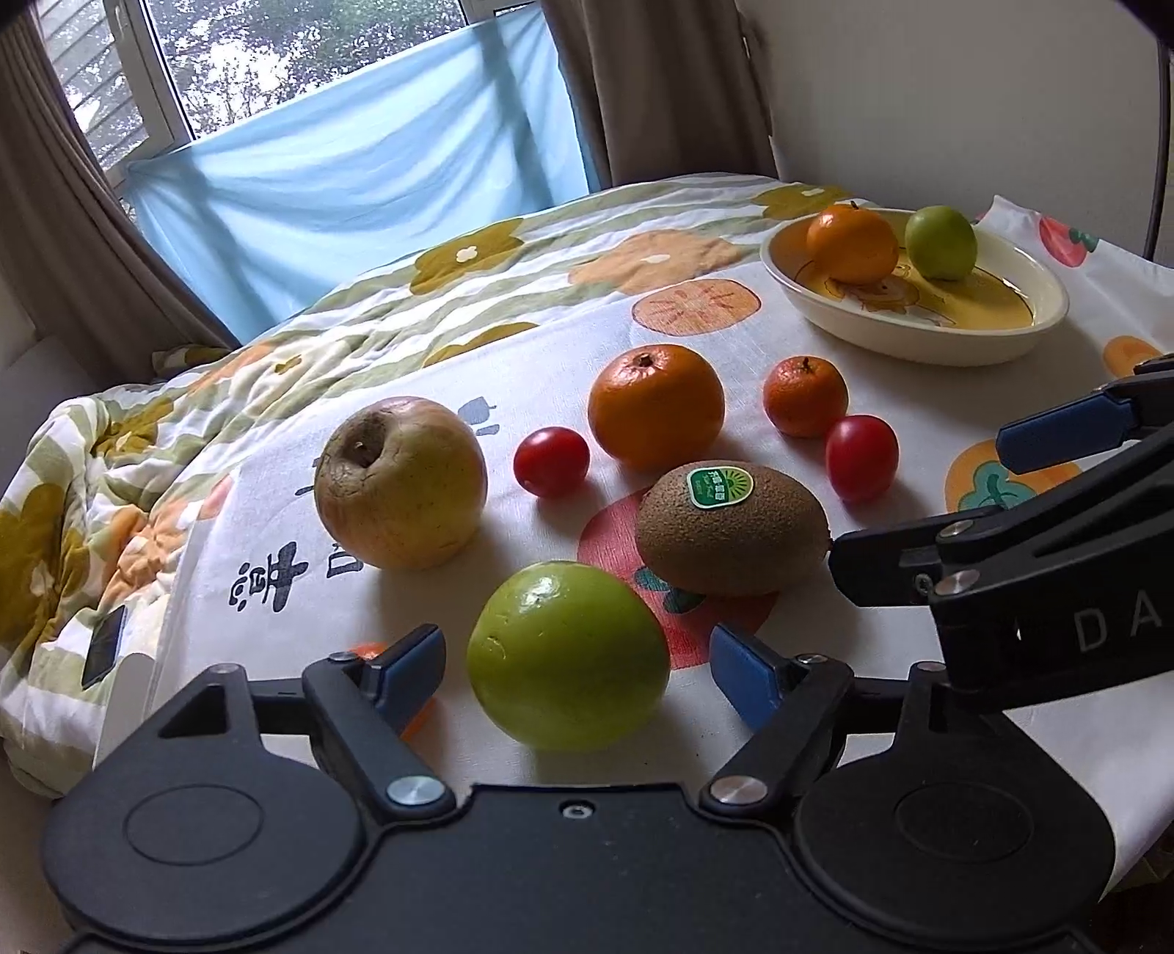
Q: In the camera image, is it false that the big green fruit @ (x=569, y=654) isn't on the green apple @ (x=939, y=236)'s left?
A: yes
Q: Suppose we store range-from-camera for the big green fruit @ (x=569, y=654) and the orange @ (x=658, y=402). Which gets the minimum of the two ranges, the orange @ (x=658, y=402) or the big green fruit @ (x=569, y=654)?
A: the big green fruit
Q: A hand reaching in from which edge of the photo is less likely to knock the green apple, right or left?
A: left
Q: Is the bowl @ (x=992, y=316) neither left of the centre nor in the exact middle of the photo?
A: yes
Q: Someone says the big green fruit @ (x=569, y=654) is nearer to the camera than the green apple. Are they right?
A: yes
